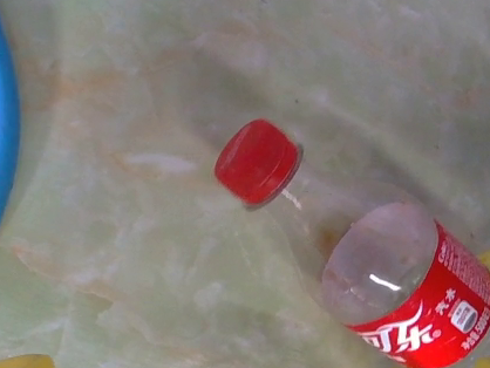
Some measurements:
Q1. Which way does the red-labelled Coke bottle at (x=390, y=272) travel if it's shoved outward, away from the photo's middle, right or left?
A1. Right

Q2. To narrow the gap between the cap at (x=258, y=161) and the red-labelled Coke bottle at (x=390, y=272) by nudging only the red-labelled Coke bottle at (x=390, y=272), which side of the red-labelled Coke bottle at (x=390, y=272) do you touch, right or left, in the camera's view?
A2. Right

